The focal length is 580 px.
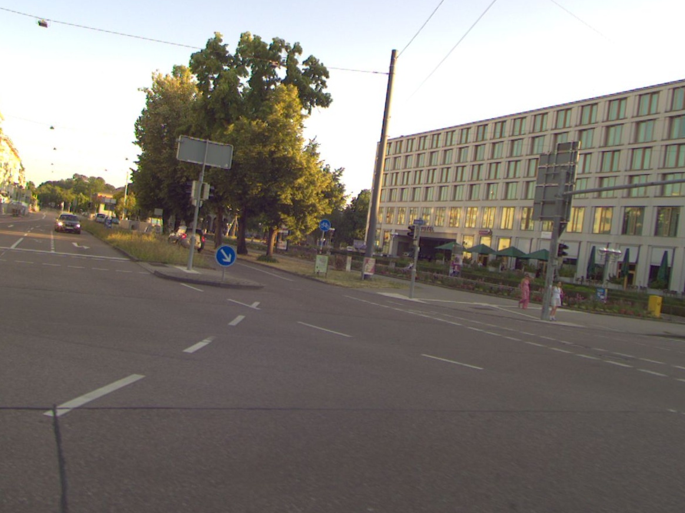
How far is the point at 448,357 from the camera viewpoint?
9.51m

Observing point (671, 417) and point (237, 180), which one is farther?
point (237, 180)

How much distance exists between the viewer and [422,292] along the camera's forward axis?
97.7 feet

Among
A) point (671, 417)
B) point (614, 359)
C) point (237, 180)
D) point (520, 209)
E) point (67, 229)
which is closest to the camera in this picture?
point (671, 417)

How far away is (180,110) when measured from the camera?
63.3 meters

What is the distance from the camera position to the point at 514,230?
3218 inches

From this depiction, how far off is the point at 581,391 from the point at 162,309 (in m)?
7.01

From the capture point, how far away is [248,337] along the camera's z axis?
8.65 meters

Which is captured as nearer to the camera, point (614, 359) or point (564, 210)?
point (614, 359)

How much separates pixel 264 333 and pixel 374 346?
70.8 inches

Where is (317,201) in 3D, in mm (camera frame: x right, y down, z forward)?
(-1727, -3465, 37845)

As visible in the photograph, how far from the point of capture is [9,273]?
12.7m

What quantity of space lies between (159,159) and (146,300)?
5724 cm

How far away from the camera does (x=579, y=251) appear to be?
7229 centimetres

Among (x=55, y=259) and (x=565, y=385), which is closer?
(x=565, y=385)

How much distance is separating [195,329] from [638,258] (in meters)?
66.1

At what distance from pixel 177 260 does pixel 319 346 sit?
16.2m

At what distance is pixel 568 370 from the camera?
9968 millimetres

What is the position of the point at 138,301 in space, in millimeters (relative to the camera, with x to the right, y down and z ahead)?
(-4025, 847, 11127)

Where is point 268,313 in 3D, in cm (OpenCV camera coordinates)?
(-155, 114, 1204)

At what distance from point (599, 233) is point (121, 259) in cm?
6107

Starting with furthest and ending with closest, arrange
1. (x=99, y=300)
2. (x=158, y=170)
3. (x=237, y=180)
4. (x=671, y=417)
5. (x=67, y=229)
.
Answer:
1. (x=158, y=170)
2. (x=67, y=229)
3. (x=237, y=180)
4. (x=99, y=300)
5. (x=671, y=417)

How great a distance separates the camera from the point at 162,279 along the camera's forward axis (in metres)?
16.6
